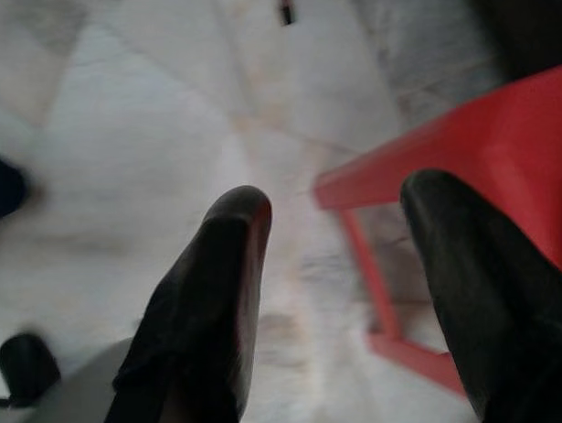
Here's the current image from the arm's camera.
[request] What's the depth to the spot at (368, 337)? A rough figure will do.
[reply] 69 centimetres
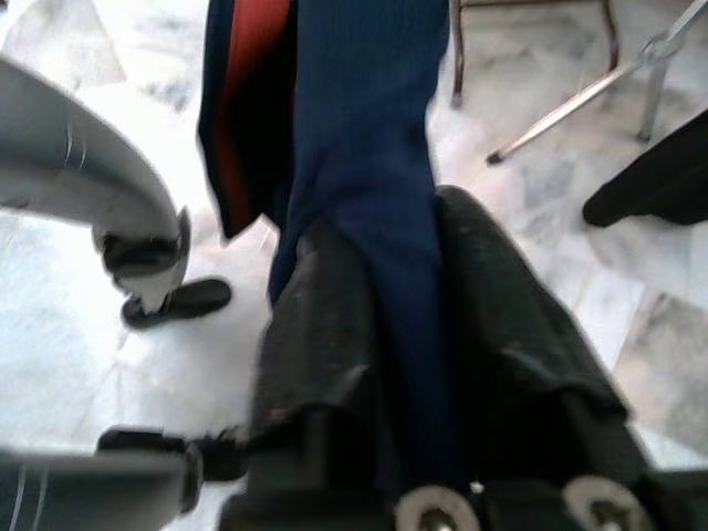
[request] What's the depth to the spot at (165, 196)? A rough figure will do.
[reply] 44 centimetres
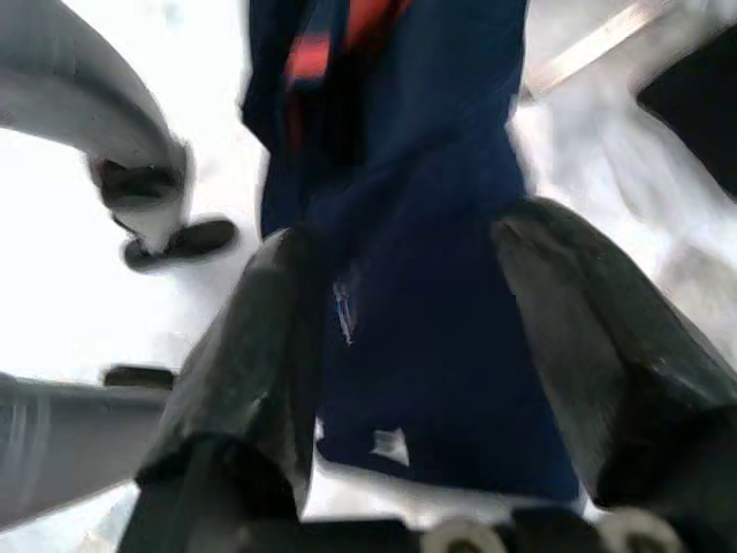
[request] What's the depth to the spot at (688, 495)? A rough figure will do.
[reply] 6 centimetres
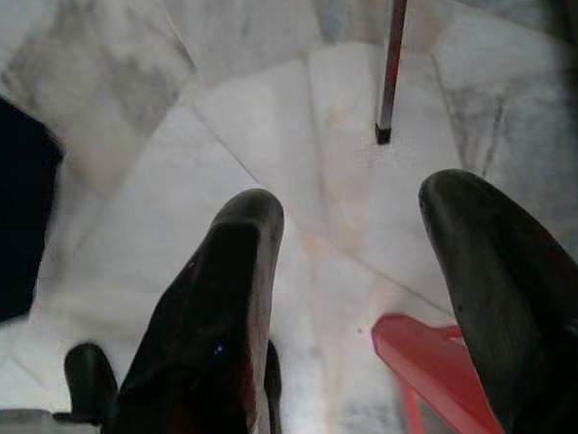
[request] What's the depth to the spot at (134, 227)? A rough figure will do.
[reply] 68 centimetres
